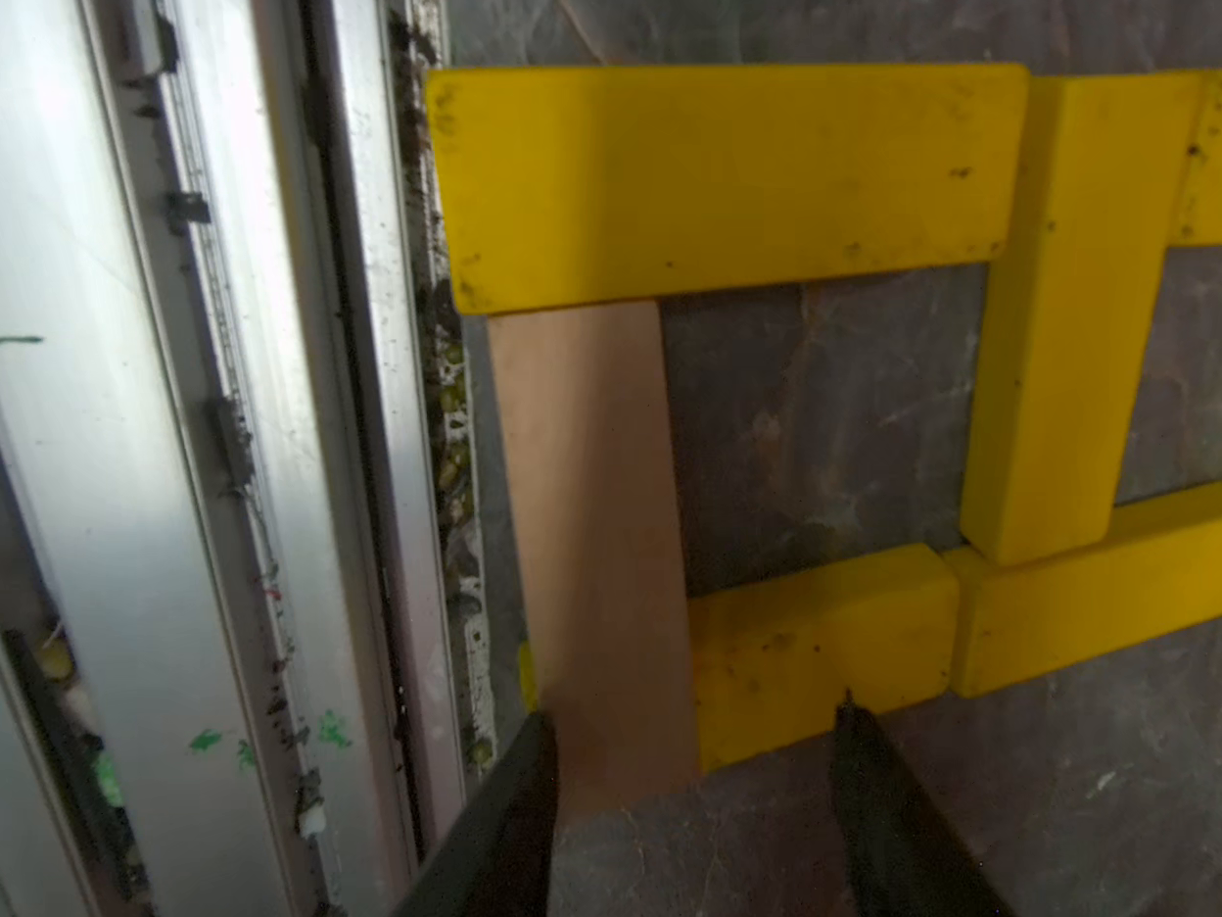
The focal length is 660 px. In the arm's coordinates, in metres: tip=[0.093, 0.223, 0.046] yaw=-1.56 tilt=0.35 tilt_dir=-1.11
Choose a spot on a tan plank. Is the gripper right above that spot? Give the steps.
Tan plank: pixel (594, 518)
Going straight down, the gripper lands at: (657, 655)
Offset right in the picture ≈ -0.010 m
Offset up in the picture ≈ 0.026 m
Picture right, in the arm's axes = (cos(yaw), sin(yaw)) = (cos(-1.56), sin(-1.56)) = (0.011, -1.000)
Picture up, in the arm's axes = (-sin(yaw), cos(yaw)) = (1.000, 0.011)
Move = offset right × picture right + offset up × picture up = -0.010 × (0.011, -1.000) + 0.026 × (1.000, 0.011) = (0.026, 0.010) m
Goal = tip + move = (0.093, 0.223) + (0.026, 0.010) = (0.119, 0.233) m
Distance to move = √(0.026² + 0.010²) = 0.028 m
Lined up (within 0.02 m)? 0.028 ≥ 0.02, so no
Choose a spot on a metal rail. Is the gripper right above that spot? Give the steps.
Metal rail: pixel (66, 314)
Going straight down, the gripper lands at: (657, 655)
Offset right in the picture ≈ -0.078 m
Offset up in the picture ≈ 0.058 m
Picture right, in the arm's axes = (cos(yaw), sin(yaw)) = (cos(-1.56), sin(-1.56)) = (0.011, -1.000)
Picture up, in the arm's axes = (-sin(yaw), cos(yaw)) = (1.000, 0.011)
Move = offset right × picture right + offset up × picture up = -0.078 × (0.011, -1.000) + 0.058 × (1.000, 0.011) = (0.057, 0.079) m
Goal = tip + move = (0.093, 0.223) + (0.057, 0.079) = (0.150, 0.302) m
Distance to move = √(0.057² + 0.079²) = 0.097 m
Lined up (within 0.02 m)? 0.097 ≥ 0.02, so no
